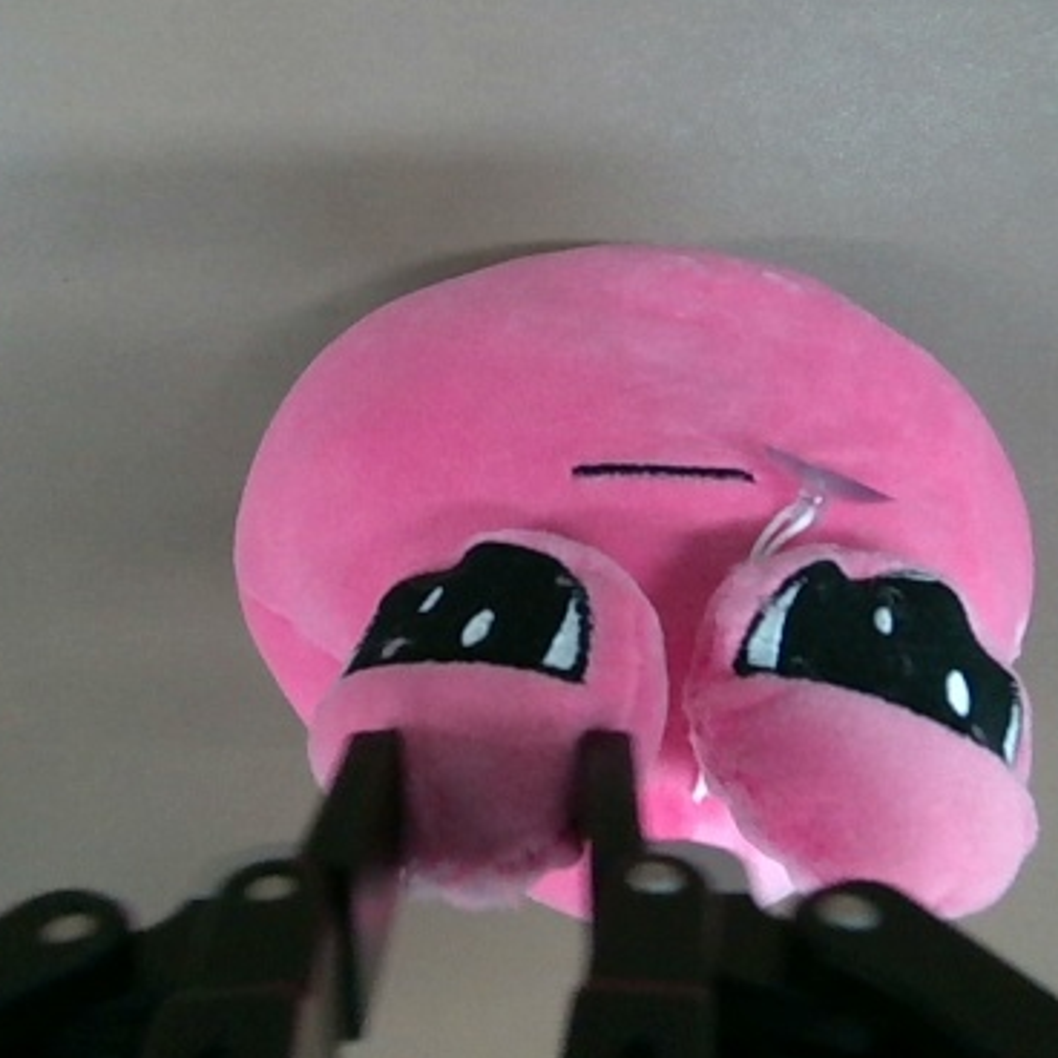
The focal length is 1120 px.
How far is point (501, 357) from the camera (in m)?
0.23
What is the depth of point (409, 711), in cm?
16.0
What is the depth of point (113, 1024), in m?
0.10
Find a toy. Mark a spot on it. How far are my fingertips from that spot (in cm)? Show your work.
Where the fingertips would meet: at (488, 792), depth ≈ 16.4 cm
Toy: at (648, 495), depth ≈ 20.7 cm
Ahead = object depth − fingertip depth = 20.7 − 16.4 = 4.3 cm
Right of the fingertips ≈ 2.7 cm
Down from the fingertips ≈ -3.9 cm
Distance = √(ahead² + right² + down²) = √(4.3² + 2.7² + (-3.9)²) = 6.4 cm
